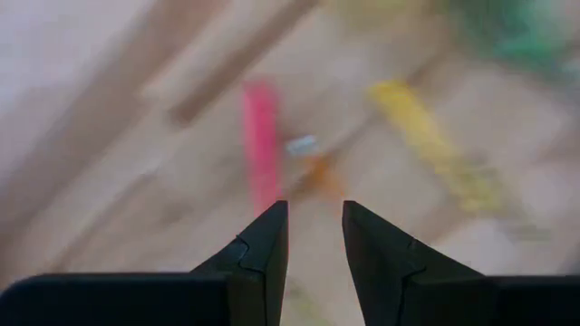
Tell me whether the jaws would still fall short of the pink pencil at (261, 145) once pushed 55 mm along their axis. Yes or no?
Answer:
yes
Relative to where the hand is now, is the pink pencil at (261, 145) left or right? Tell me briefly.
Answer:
I'd say left.
